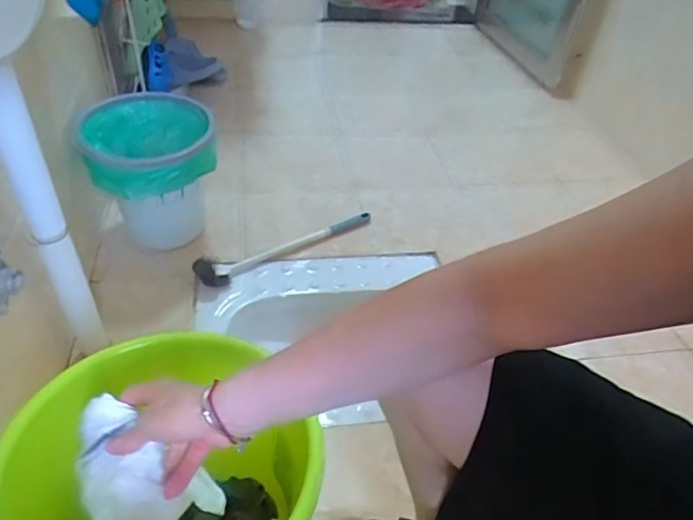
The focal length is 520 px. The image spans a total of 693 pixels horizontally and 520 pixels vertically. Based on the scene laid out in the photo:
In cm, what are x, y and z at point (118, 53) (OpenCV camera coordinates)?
(-55.3, -50.0, 126.2)

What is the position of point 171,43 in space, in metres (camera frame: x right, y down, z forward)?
(-0.551, -0.679, 1.636)

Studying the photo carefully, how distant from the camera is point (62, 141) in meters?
0.950

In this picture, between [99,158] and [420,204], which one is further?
[420,204]

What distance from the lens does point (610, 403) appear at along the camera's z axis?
45.4 centimetres

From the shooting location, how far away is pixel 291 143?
61.21 inches

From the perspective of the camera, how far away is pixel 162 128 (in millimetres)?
1146

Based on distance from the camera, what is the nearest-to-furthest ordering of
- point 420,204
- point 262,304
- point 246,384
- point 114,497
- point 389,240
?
point 246,384, point 114,497, point 262,304, point 389,240, point 420,204

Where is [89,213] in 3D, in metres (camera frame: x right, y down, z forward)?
(-0.503, -0.091, 1.020)

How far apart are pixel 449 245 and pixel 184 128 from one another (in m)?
0.680

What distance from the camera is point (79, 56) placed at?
113.8 centimetres

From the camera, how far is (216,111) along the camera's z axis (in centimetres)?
167.6

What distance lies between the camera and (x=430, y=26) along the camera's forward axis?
7.322 ft

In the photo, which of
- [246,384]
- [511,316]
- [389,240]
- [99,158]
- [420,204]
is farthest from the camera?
[420,204]

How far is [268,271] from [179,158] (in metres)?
0.312

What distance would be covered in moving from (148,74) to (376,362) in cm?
118.5

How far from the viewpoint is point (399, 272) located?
1202mm

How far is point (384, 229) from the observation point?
1.298m

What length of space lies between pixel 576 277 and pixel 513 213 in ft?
4.233

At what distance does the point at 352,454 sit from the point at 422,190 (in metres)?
0.841

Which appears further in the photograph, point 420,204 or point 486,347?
point 420,204

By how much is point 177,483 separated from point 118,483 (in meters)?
0.051

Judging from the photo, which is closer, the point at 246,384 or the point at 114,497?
the point at 246,384
